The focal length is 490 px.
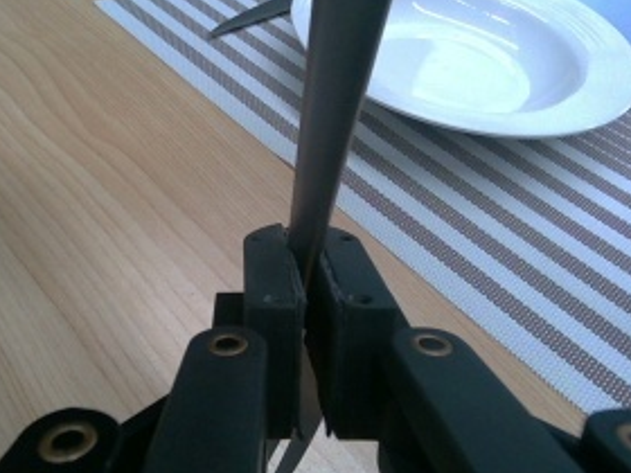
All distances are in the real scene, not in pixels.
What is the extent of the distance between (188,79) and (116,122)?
2.35 inches

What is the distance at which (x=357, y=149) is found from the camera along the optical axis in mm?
288

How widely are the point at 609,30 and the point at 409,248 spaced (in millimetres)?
222

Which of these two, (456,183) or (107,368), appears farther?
(456,183)

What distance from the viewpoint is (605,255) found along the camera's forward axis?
261 millimetres

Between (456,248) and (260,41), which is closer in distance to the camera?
(456,248)

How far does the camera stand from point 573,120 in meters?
0.275

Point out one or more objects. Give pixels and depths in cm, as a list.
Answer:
- glossy plate (555, 79): 32.7 cm
- woven placemat (564, 262): 25.5 cm

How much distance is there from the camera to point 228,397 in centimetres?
6.0

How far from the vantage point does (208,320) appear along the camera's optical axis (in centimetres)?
20.5

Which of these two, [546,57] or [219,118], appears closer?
[219,118]

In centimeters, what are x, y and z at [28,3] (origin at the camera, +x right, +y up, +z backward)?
(-22.0, 17.9, -34.9)

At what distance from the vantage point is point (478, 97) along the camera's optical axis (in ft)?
1.078

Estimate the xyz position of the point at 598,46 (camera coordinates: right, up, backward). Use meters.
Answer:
(0.176, 0.120, -0.333)

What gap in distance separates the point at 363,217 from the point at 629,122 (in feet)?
0.671

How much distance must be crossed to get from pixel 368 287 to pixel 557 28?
0.342 metres

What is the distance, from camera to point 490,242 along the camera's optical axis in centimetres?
25.6

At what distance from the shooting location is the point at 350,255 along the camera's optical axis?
9.4 cm
